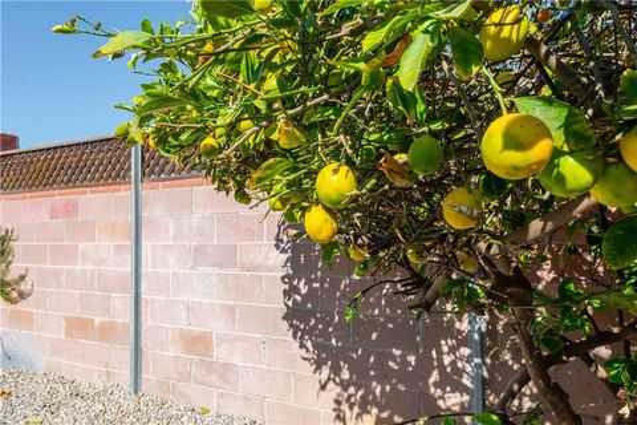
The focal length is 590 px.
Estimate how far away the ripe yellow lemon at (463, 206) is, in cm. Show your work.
Endpoints: (461, 187), (461, 230)
Real size ≈ 6.8 cm
Size in the image = 230 − 187 = 43 px
Depth = focal length × real size / size in the image = 590 × 6.8 / 43 = 93.3 cm
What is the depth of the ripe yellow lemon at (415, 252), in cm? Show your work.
Endpoints: (416, 242), (416, 265)
Real size ≈ 5.7 cm
Size in the image = 265 − 242 = 23 px
Depth = focal length × real size / size in the image = 590 × 5.7 / 23 = 146.2 cm
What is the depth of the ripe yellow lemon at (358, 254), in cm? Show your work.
Endpoints: (348, 248), (365, 258)
Real size ≈ 5.2 cm
Size in the image = √((365 − 348)² + (258 − 248)²) = 20 px
Depth = focal length × real size / size in the image = 590 × 5.2 / 20 = 153.4 cm
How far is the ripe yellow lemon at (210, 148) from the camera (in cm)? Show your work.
Endpoints: (210, 135), (209, 157)
Real size ≈ 4.6 cm
Size in the image = √((210 − 209)² + (157 − 135)²) = 22 px
Depth = focal length × real size / size in the image = 590 × 4.6 / 22 = 123.4 cm
